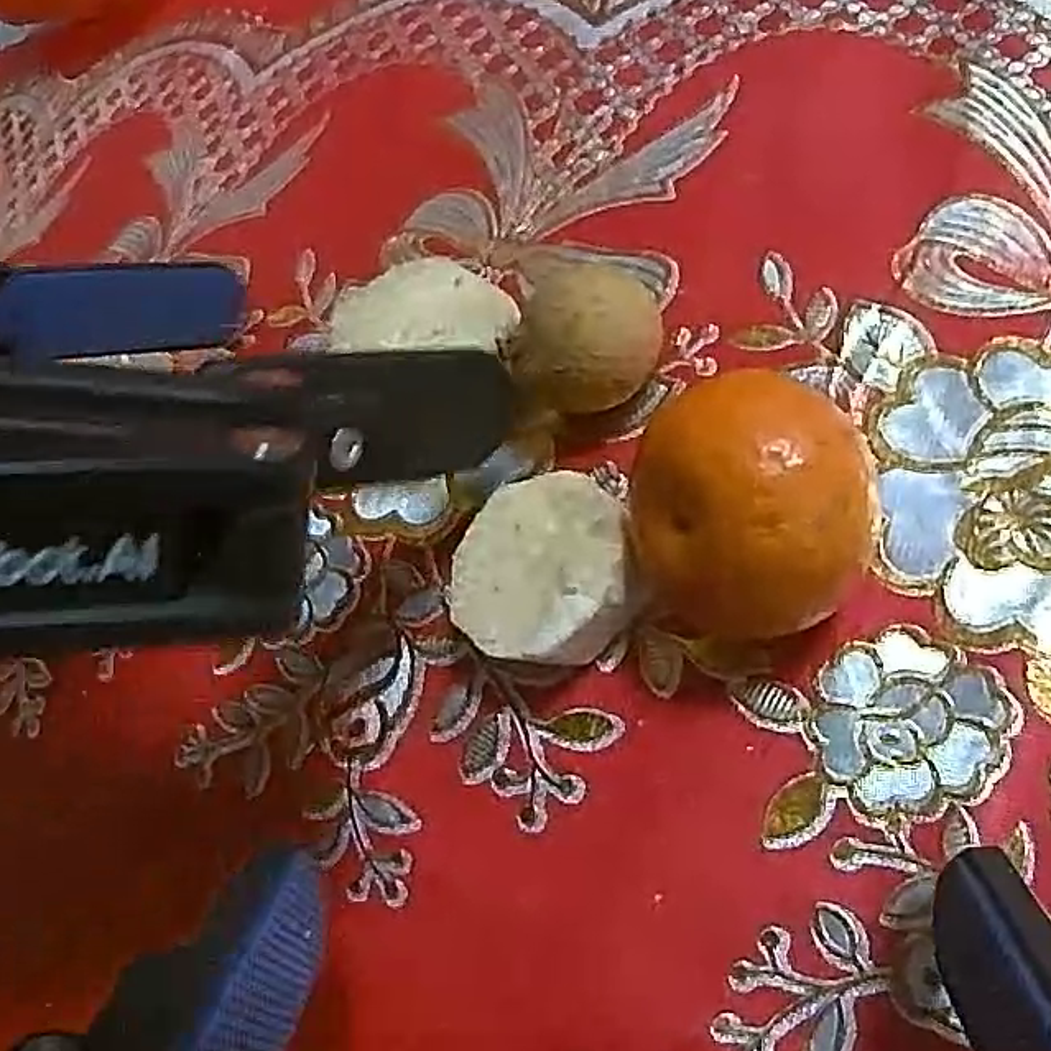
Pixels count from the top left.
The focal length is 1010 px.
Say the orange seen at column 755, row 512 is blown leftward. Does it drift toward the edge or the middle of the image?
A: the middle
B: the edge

A

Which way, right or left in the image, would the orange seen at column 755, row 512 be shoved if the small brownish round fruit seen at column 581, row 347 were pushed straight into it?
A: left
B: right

B

